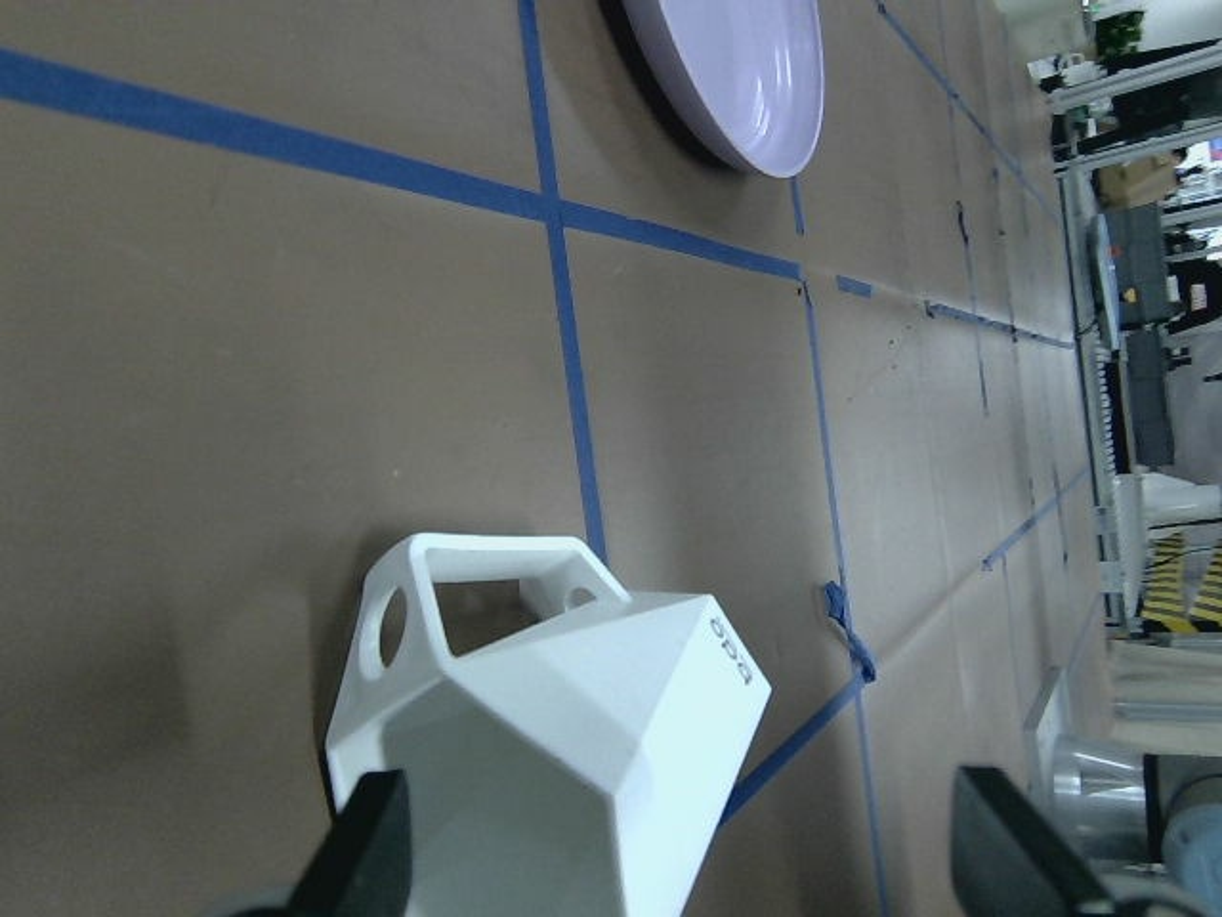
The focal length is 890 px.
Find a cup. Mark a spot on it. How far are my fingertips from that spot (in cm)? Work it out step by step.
Where the fingertips would meet: at (684, 779), depth ≈ 16.0 cm
Cup: at (554, 755), depth ≈ 17.9 cm
Forward = object depth - fingertip depth = 17.9 - 16.0 = 1.9 cm
Right of the fingertips ≈ -2.5 cm
Down from the fingertips ≈ 0.2 cm
Straight-line distance = √(forward² + right² + down²) = √(1.9² + (-2.5)² + 0.2²) = 3.1 cm
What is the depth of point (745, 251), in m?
0.444
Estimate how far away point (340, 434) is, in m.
0.223
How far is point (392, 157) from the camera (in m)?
0.248
